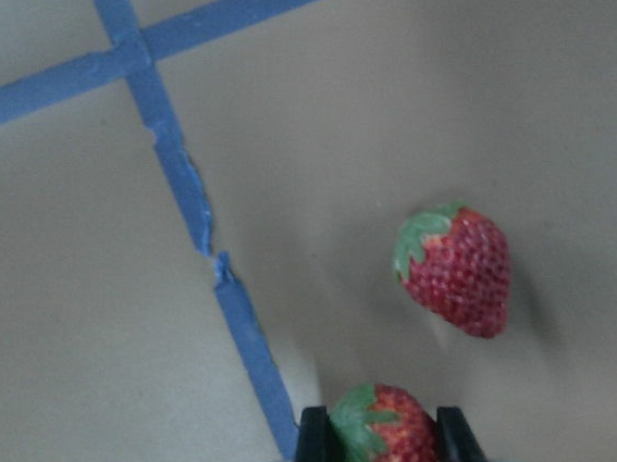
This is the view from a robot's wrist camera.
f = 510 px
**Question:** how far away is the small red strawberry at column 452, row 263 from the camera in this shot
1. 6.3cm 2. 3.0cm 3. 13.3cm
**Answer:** 3

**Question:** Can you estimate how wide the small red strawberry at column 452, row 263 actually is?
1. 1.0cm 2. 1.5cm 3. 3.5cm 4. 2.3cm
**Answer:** 3

